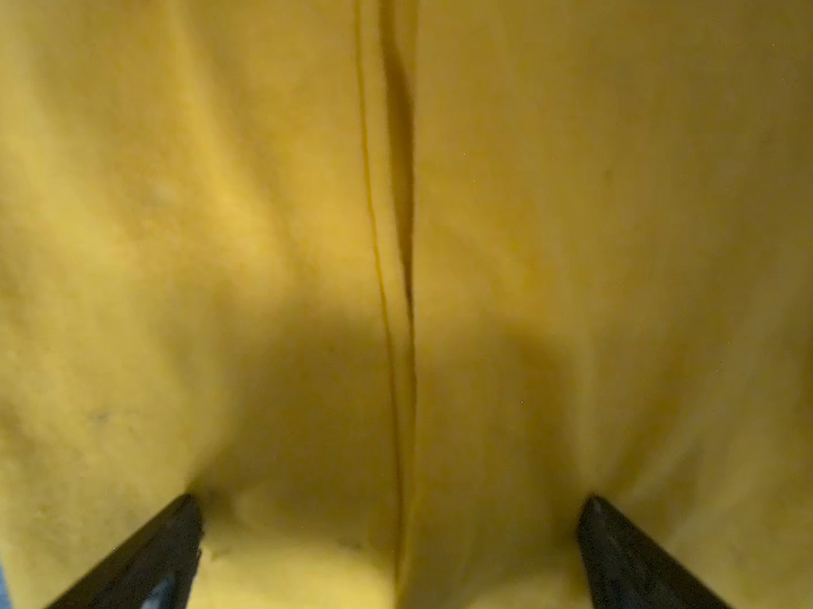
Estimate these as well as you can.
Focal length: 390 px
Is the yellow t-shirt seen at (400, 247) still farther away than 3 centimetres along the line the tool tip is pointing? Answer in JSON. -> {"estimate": false}
